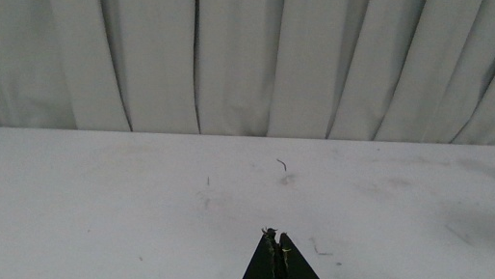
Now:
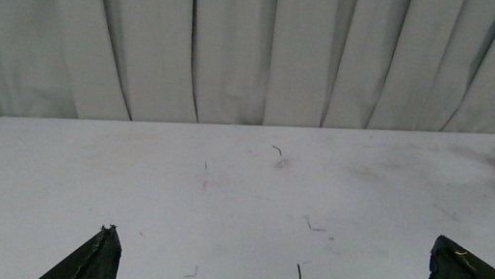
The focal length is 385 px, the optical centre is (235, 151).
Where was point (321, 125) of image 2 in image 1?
[327, 136]
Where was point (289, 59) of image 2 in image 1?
[295, 70]
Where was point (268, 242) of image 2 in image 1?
hidden
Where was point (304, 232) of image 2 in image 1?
[310, 256]
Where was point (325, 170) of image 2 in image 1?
[332, 186]
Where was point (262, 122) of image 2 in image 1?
[266, 133]
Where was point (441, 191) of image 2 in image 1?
[452, 210]
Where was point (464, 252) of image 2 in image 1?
on the gripper
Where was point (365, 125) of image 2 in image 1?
[372, 137]
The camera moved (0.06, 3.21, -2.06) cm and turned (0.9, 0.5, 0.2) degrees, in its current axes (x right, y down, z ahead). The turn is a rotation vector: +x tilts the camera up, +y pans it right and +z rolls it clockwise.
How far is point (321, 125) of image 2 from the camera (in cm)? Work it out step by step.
Same point in image 1: (327, 136)
Lens distortion: small
Corrected for the turn = (327, 136) rotated by (-0.9, -0.5, -0.2) degrees = (323, 142)
Parallax in y = 142 - 125 = 17 px
Pixels from centre = 142 - 151 = -9 px
Depth = (focal length * move down - pixels from centre * move ahead) / parallax = (385 * 3.21 - (-9) * (-2.06)) / 17 = (1235.85 - 18.54) / 17 = 1217.31 / 17 = 71.6 cm
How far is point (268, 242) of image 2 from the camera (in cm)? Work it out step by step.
Same point in image 1: hidden, so can't triangulate
Estimated depth ~ 45.8 cm
